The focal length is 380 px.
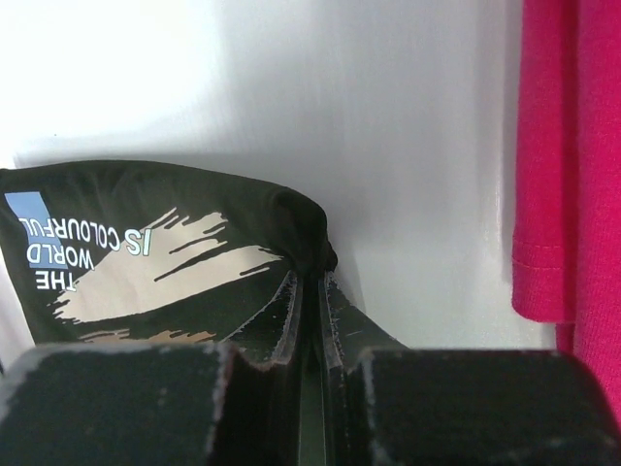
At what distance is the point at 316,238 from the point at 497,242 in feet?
0.219

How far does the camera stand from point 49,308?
25.7cm

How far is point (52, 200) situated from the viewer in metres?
0.226

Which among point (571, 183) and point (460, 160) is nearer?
point (571, 183)

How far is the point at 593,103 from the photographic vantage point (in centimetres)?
9.6

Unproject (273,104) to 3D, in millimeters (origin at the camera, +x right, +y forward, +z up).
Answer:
(-16, 161, 53)

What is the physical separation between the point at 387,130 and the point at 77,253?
20.0cm

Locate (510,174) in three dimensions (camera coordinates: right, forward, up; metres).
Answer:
(0.066, 0.126, 0.018)

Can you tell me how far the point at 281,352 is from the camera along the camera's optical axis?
7.3 cm

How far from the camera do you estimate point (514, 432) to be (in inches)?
1.22

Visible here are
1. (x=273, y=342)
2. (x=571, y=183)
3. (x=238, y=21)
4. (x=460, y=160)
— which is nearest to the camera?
(x=273, y=342)

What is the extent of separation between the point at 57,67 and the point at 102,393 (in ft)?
0.823

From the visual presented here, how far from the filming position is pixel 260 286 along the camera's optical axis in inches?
7.17

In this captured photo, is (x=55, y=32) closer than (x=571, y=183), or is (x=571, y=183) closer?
(x=571, y=183)

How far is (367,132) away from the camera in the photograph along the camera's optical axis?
145 millimetres

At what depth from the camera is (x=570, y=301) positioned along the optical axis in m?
0.116

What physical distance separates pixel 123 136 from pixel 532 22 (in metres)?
0.197

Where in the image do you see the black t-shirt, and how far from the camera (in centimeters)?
(194,194), 18.4 centimeters
